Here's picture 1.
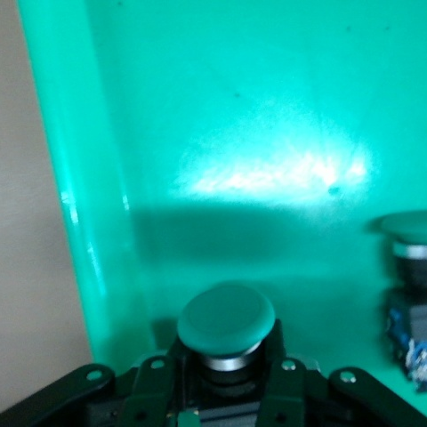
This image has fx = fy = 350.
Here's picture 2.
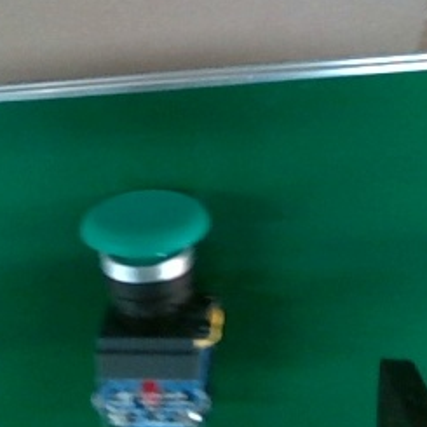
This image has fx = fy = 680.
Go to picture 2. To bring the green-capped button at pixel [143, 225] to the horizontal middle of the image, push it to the right.
